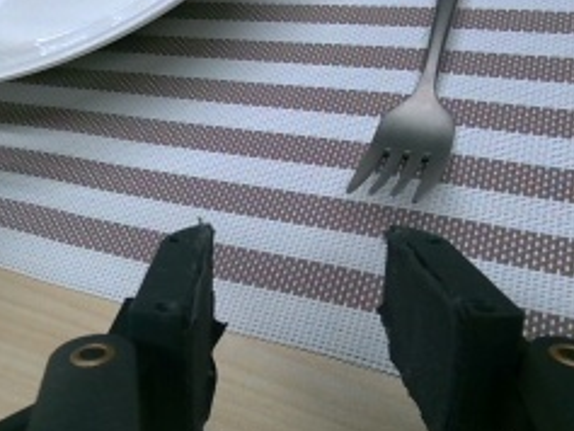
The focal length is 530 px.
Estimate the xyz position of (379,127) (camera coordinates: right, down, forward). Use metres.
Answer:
(0.029, -0.028, 0.171)

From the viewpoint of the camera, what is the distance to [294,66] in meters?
0.198

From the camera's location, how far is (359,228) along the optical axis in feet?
0.510

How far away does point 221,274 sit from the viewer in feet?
0.508

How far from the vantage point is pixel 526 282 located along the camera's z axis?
139 mm

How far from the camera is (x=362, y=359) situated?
5.30 inches

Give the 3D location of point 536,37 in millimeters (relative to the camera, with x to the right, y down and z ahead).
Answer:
(84, -60, 185)

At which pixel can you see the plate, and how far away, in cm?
(18, 1), 24.8 cm

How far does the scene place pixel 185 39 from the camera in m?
0.220

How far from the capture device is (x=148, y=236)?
0.167 meters

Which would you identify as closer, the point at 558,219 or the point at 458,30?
the point at 558,219

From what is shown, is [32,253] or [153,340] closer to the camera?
[153,340]

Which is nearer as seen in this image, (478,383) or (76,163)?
(478,383)

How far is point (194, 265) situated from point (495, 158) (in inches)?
4.40

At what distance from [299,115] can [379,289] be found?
0.071 metres

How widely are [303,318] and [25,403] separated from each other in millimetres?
82

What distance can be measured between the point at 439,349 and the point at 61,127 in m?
0.178

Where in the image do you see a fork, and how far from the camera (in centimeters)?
(420, 124), 16.9 centimeters

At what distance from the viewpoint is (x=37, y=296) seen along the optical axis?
0.532 ft
